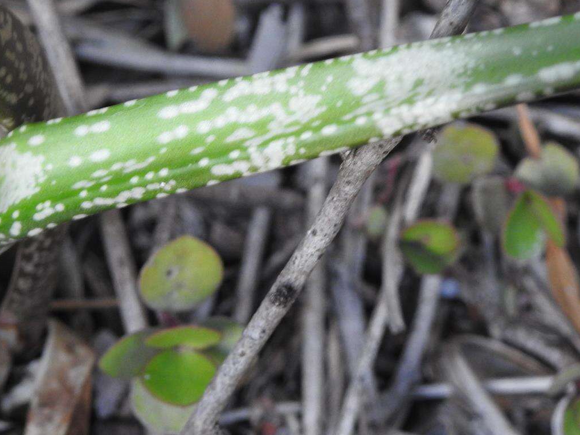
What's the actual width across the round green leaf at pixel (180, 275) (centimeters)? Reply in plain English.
The estimated width of the round green leaf at pixel (180, 275) is 1.5 cm.
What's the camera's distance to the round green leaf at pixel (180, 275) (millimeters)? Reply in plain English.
Measured from the camera, the round green leaf at pixel (180, 275) is 180 mm away.
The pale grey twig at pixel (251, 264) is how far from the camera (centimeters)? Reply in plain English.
The pale grey twig at pixel (251, 264) sits 20.5 cm from the camera.
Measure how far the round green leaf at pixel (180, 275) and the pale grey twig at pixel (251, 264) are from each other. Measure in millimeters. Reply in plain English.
The round green leaf at pixel (180, 275) and the pale grey twig at pixel (251, 264) sit about 28 mm from each other.
